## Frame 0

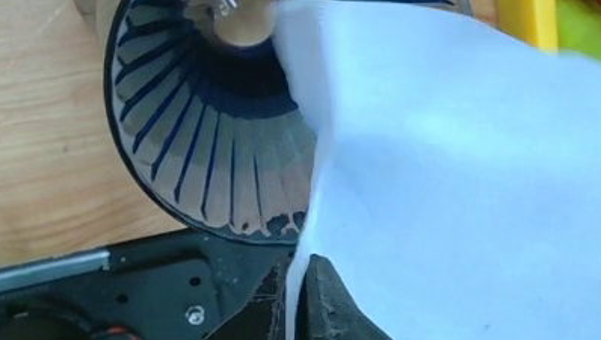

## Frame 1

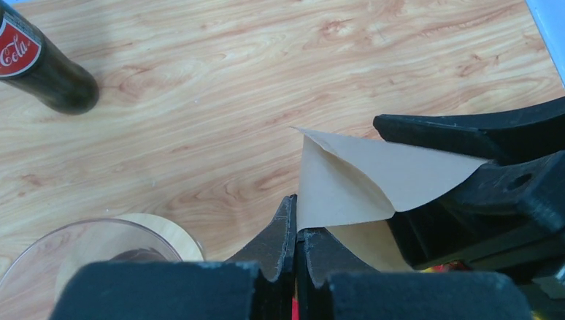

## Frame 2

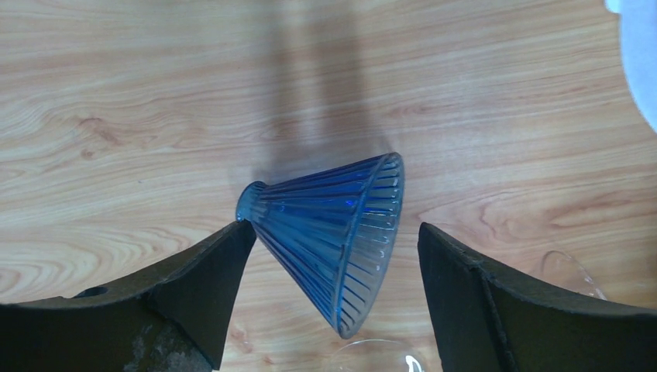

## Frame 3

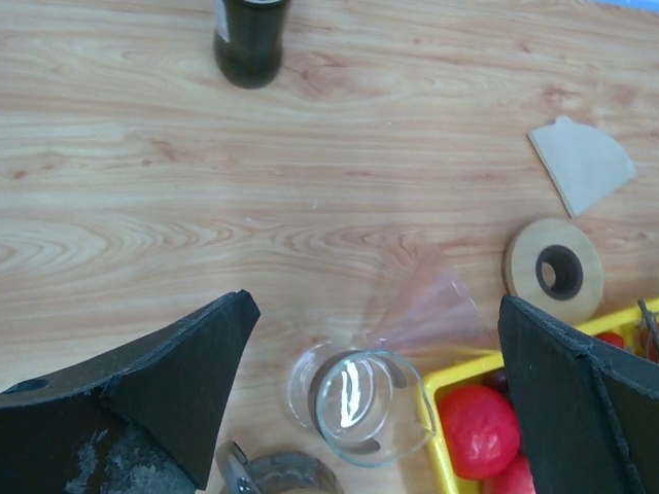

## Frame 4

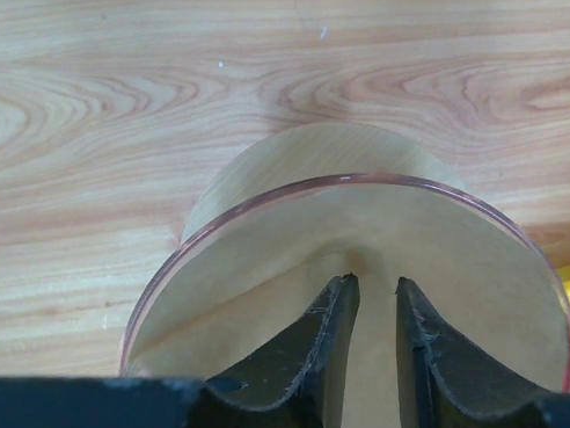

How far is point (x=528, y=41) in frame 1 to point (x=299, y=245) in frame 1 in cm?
64.6 cm
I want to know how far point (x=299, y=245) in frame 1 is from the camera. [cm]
8.8 cm
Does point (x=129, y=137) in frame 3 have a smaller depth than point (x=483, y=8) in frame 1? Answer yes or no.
yes
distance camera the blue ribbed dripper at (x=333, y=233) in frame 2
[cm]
13.3 cm
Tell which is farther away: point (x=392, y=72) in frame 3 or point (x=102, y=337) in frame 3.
point (x=392, y=72) in frame 3
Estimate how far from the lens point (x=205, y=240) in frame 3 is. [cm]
41.3 cm
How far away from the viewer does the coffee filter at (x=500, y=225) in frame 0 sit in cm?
15.6 cm
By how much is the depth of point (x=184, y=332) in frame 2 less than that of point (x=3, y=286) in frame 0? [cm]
25.6 cm
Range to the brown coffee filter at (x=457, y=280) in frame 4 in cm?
13.2 cm
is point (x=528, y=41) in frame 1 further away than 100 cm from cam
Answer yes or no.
no
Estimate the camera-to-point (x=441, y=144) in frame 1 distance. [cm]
15.4 cm
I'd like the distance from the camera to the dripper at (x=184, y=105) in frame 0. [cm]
18.0 cm
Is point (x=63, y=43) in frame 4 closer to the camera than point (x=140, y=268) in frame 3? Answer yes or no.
yes
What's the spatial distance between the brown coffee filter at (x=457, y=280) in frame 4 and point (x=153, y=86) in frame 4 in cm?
24.5 cm
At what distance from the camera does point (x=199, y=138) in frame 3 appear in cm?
43.1 cm
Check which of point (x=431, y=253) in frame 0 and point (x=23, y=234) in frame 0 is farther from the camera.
point (x=23, y=234) in frame 0
